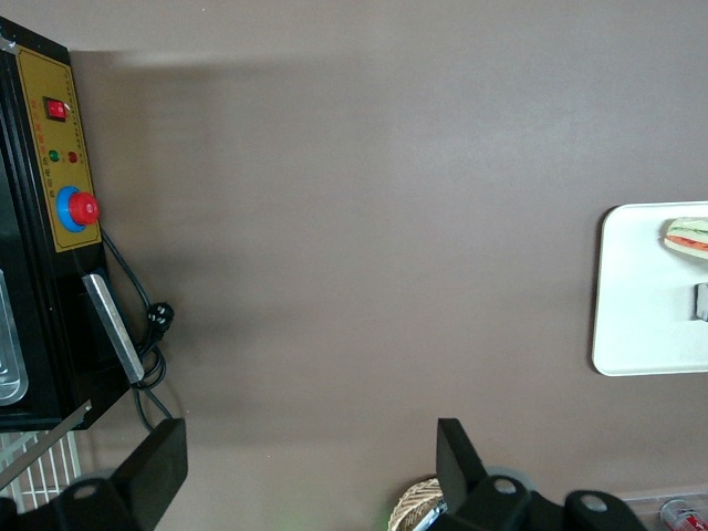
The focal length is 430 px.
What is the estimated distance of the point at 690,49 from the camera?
21.46 inches

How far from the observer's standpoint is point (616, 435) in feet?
2.175

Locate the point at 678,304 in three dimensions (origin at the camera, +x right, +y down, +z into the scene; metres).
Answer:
(0.464, 0.048, 0.615)

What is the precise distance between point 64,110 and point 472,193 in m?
0.510

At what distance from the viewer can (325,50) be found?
0.537 metres

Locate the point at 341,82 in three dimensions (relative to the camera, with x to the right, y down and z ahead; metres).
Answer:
(-0.020, -0.241, 0.545)

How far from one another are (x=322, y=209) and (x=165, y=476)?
0.482 m

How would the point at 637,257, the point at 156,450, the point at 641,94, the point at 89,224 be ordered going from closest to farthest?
the point at 156,450
the point at 89,224
the point at 641,94
the point at 637,257

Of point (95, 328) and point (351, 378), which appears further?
point (351, 378)

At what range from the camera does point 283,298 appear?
23.82 inches

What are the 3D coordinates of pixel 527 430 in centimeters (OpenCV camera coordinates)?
(26.2, 24.6, 65.8)

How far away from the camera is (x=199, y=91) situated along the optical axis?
0.546 m

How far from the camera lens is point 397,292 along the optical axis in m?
0.606

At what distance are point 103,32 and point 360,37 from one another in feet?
1.040

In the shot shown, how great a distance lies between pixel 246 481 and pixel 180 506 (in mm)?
131

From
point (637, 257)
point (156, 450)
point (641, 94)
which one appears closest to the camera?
point (156, 450)

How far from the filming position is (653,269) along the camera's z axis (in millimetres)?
602

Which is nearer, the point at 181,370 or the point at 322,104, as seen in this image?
the point at 322,104

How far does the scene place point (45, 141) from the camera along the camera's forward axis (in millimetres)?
460

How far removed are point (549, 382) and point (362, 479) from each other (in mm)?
324

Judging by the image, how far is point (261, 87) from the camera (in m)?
0.546

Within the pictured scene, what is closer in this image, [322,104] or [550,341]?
[322,104]

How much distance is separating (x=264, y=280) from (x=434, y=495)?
42.0 cm
